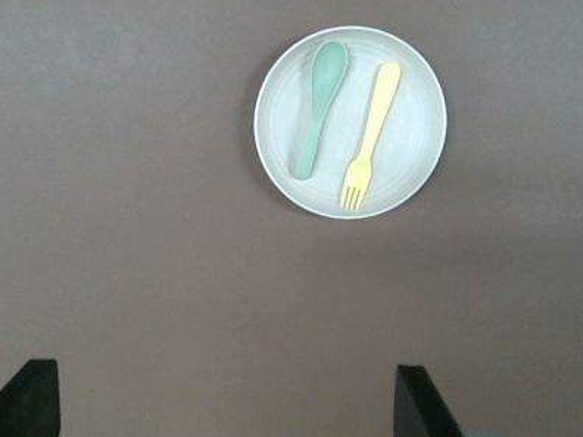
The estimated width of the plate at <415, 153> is 20.1 centimeters.
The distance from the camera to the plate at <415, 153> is 60.8 centimeters.
